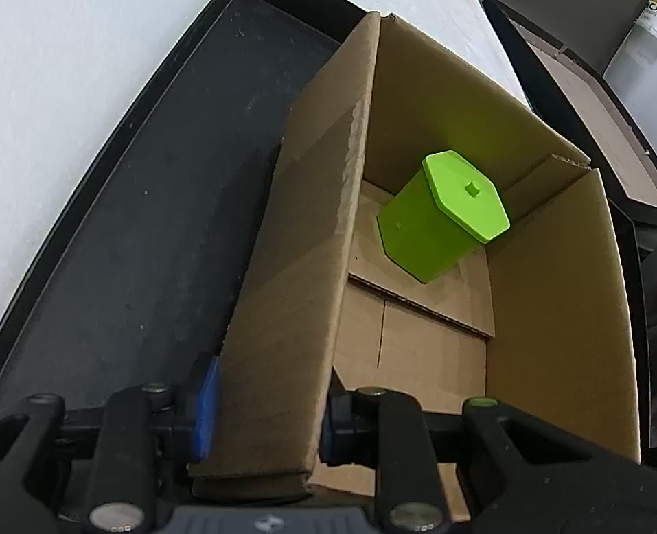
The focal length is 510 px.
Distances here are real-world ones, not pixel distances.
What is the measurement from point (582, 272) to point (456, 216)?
0.07 m

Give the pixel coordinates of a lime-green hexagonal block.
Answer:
[445,217]

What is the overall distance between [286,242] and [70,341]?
0.292 feet

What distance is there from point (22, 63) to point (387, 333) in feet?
0.74

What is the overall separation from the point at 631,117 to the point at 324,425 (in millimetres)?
961

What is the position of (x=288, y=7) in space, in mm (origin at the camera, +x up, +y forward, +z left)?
(182, 326, 24)

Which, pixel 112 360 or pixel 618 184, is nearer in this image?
pixel 112 360

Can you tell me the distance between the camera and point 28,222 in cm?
17.9

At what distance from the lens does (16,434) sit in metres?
0.07

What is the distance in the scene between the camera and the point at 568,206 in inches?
10.09

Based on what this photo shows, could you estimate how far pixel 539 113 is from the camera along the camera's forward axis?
574mm

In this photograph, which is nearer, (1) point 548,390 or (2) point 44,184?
(2) point 44,184

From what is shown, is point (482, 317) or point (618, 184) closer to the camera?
point (482, 317)

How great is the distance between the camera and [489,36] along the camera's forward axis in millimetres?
523

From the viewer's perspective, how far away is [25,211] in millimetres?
180

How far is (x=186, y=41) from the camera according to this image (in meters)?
0.23

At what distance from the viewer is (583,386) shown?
0.677ft

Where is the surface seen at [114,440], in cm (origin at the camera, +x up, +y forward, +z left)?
(-3.0, 7.9, 3.6)
